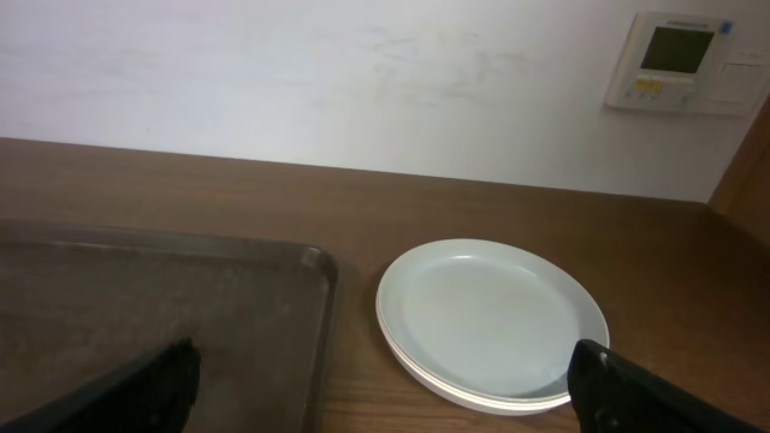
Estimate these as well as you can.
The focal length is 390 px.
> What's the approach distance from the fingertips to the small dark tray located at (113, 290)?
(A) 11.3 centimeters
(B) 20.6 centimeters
B
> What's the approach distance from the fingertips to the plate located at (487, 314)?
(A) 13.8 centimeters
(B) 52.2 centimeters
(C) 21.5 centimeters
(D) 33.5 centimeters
C
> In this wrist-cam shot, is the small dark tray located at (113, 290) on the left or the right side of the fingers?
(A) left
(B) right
A
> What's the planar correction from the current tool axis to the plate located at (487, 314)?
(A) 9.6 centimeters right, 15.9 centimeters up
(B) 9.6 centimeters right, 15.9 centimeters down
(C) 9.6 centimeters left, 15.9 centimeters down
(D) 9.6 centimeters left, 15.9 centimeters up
B
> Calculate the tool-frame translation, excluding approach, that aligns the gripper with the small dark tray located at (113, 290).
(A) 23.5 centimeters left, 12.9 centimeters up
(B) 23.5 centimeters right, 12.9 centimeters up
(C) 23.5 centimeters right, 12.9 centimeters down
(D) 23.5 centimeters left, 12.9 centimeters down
D
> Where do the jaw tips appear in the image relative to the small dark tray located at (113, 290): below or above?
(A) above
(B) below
B
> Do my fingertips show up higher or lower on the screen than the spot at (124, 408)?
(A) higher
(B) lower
A
